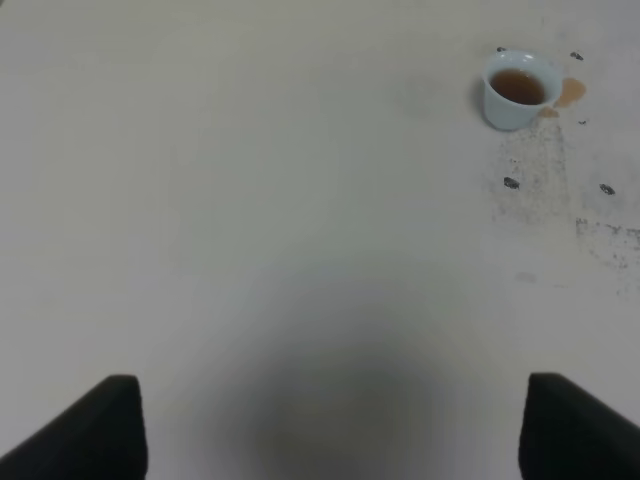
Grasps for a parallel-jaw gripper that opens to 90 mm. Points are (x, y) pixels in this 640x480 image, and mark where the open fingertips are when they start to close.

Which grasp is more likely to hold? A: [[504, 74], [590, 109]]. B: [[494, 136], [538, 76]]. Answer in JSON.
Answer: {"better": "B", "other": "finger_hits_object"}

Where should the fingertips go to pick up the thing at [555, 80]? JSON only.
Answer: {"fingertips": [[463, 83], [561, 122]]}

